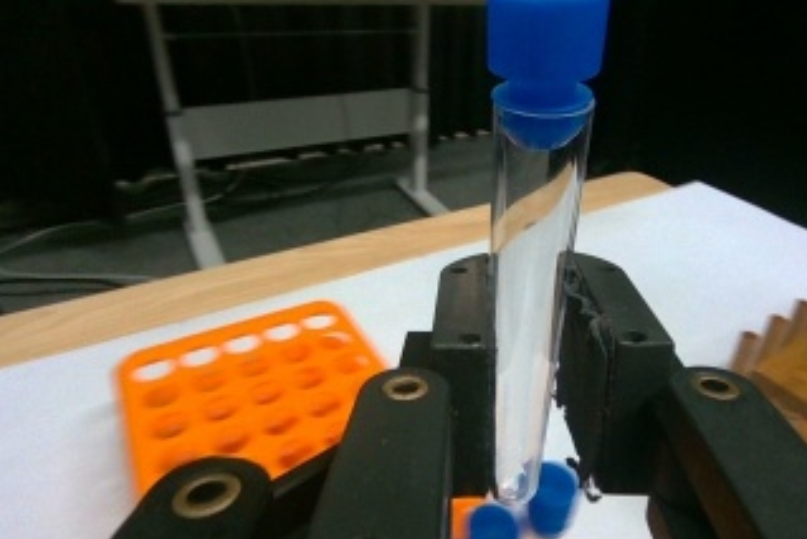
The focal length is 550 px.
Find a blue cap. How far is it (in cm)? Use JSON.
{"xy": [552, 504], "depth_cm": 15.6}
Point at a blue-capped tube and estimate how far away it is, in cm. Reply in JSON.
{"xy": [547, 13], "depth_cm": 5.7}
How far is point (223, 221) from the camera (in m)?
1.79
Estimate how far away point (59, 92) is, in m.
1.31
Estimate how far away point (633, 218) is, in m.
0.59
